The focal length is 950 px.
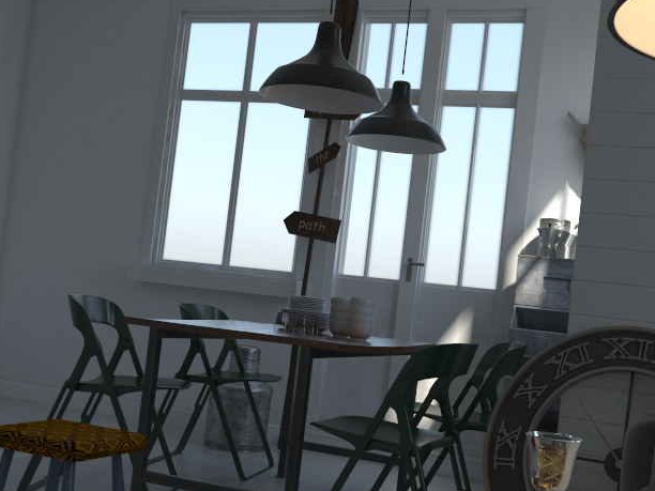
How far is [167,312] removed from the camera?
760 centimetres

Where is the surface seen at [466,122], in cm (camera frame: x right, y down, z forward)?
(100, -89, 684)

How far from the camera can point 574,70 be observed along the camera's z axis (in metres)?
6.51

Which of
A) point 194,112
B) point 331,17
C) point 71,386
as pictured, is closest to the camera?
point 71,386

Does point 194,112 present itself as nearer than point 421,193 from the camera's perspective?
No

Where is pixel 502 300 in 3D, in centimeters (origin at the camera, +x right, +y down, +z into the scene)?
(121, 38, 653)

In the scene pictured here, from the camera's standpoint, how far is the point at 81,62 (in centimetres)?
816

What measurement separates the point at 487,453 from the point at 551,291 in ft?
6.57

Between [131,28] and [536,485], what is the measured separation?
706 centimetres

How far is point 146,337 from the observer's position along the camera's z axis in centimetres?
765

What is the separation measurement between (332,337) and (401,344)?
358 mm

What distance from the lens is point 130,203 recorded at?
25.7ft

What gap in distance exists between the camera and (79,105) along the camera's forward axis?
8132 mm

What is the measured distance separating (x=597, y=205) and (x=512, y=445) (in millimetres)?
1092

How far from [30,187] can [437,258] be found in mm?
3663

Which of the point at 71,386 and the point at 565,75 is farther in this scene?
the point at 565,75

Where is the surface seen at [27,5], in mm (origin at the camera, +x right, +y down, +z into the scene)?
(-2590, -2071, 8375)

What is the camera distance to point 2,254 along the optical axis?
8.30 meters

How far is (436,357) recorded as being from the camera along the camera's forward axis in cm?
373

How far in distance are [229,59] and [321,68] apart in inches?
124

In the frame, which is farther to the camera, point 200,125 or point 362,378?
point 200,125

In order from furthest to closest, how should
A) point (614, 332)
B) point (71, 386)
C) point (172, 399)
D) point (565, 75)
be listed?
1. point (565, 75)
2. point (172, 399)
3. point (71, 386)
4. point (614, 332)

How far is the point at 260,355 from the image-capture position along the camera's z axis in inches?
285
